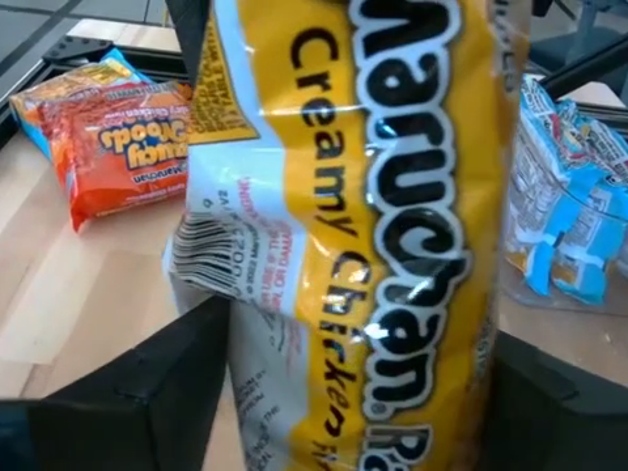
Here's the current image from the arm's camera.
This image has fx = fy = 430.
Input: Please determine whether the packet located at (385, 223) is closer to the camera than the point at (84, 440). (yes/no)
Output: No.
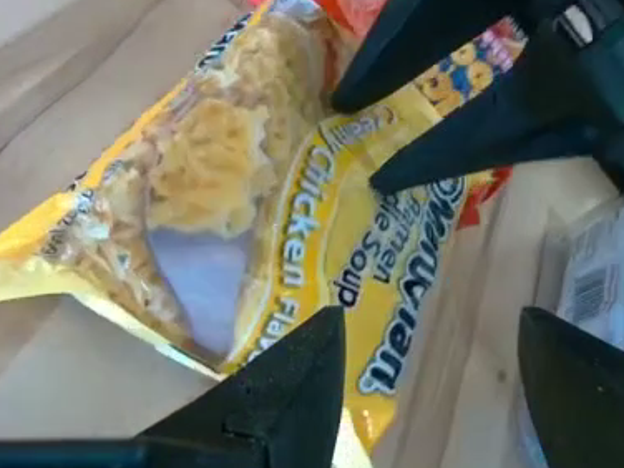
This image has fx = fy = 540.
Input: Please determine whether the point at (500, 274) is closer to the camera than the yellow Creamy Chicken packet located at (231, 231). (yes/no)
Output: No.
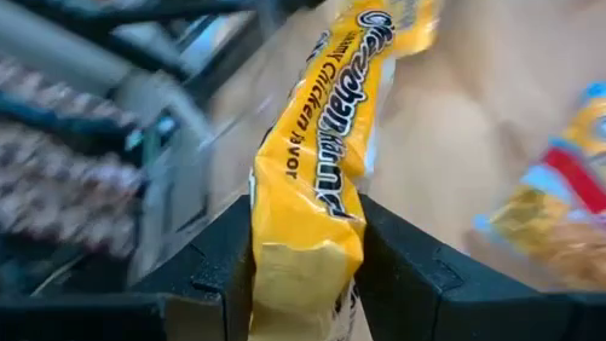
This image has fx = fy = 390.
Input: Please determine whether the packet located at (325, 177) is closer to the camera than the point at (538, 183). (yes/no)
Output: Yes.
